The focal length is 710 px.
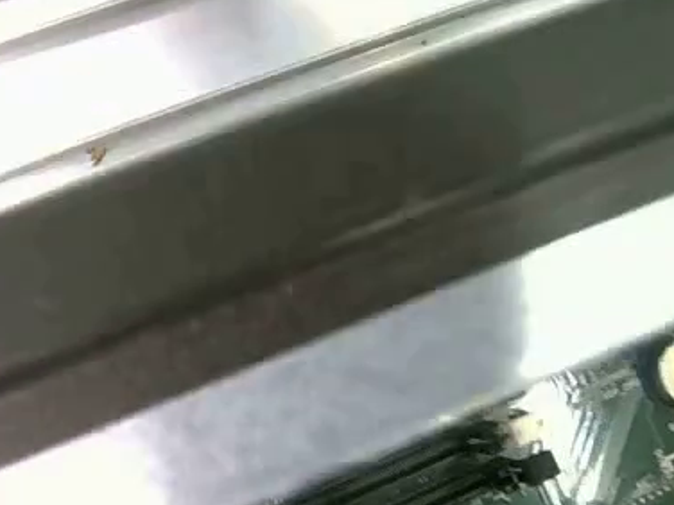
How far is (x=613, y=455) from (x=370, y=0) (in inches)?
6.17

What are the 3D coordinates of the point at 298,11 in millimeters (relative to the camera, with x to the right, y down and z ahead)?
(-13, -78, 231)

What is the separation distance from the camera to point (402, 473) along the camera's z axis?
0.181 metres

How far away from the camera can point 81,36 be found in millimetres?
224

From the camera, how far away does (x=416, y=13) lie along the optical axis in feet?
0.764

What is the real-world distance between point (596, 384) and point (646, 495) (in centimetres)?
3.2

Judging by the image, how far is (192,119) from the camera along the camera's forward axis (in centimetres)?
22.1

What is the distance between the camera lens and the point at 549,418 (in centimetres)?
19.0

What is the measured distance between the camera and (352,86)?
0.226 metres

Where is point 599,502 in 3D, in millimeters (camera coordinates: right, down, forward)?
(70, 67, 187)

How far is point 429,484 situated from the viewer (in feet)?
0.595

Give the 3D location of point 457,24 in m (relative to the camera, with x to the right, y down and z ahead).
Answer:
(0.039, -0.074, 0.233)

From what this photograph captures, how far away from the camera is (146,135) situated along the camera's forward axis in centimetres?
21.9

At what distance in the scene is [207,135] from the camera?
22.0cm
